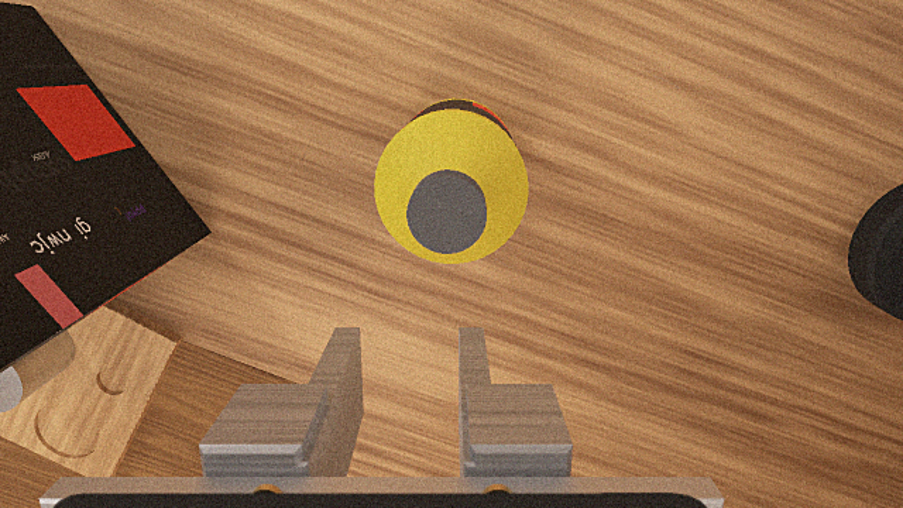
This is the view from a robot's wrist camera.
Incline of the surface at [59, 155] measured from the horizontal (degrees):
90
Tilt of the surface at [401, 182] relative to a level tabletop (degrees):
53
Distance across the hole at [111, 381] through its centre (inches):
0.8
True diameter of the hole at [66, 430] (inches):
1.8
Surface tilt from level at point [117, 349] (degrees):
0
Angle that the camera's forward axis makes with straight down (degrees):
18
